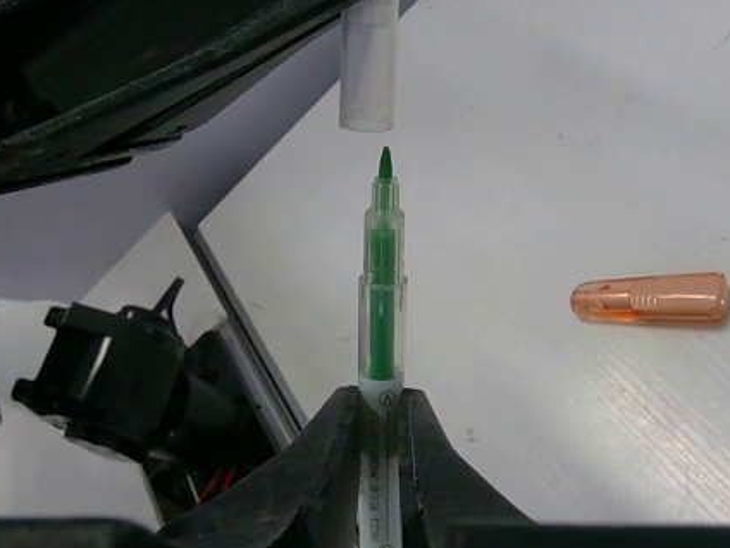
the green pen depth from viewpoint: 13 cm.
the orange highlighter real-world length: 8 cm.
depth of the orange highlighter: 36 cm.
